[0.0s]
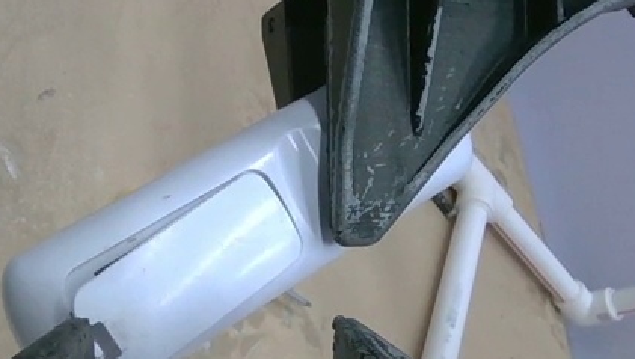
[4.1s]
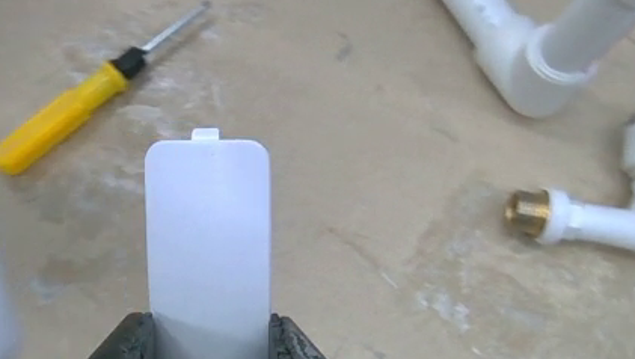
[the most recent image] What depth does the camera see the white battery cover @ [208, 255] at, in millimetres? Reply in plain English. The white battery cover @ [208, 255] sits 136 mm from the camera.
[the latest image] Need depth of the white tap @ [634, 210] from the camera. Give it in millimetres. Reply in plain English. The camera sees the white tap @ [634, 210] at a depth of 335 mm.
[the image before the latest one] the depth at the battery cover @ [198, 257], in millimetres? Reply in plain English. From the look of it, the battery cover @ [198, 257] is 160 mm from the camera.
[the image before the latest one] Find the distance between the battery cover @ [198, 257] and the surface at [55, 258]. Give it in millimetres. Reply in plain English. The battery cover @ [198, 257] and the surface at [55, 258] sit about 35 mm from each other.
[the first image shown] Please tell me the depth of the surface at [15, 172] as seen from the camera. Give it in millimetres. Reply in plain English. The surface at [15, 172] sits 327 mm from the camera.
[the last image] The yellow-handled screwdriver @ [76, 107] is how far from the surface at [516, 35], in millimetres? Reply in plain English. Measured in 3D, the distance from the surface at [516, 35] to the yellow-handled screwdriver @ [76, 107] is 227 mm.
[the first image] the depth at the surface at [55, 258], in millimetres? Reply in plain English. The surface at [55, 258] sits 152 mm from the camera.
